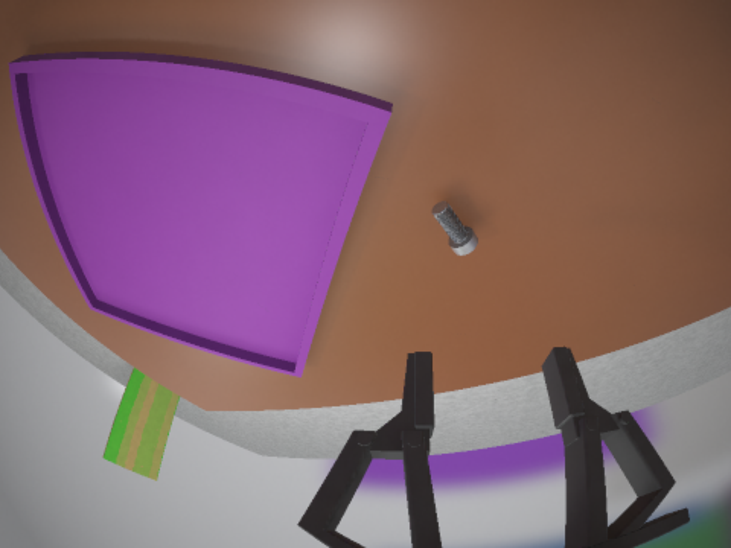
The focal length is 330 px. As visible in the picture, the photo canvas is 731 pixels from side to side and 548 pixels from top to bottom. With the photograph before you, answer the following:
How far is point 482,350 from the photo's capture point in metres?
0.271

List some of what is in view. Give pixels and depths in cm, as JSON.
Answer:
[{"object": "tray", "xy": [197, 192], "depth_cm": 16.9}, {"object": "bolt", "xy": [454, 229], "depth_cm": 16.2}]

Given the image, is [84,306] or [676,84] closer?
[676,84]

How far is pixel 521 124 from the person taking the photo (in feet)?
0.418

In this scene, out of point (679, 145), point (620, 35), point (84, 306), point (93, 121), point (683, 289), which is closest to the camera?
point (620, 35)

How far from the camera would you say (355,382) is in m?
0.335

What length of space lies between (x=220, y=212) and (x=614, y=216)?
0.236 m

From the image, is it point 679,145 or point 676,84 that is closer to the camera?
point 676,84

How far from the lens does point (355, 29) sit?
10.7 cm

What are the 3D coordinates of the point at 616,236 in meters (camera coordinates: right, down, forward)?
(0.159, -0.024, 0.165)

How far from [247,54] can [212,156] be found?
5.7 centimetres

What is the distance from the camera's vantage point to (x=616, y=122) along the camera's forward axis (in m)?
0.115

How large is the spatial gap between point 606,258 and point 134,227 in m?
0.328

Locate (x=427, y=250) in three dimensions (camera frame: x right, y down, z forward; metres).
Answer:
(0.036, -0.014, 0.191)

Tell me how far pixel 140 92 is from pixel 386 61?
0.125 meters

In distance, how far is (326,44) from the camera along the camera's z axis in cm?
11.2

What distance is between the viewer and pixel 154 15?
9.7cm

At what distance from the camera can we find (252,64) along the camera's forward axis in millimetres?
119
